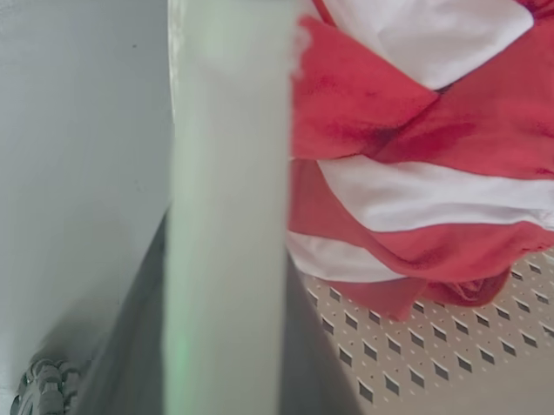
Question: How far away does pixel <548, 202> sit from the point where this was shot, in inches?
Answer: 8

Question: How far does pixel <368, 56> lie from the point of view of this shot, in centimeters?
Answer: 18

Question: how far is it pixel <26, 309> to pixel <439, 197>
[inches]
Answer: 14

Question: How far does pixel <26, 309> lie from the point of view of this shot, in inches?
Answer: 15

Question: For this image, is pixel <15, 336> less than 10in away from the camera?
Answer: no

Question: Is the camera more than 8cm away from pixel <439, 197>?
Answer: yes

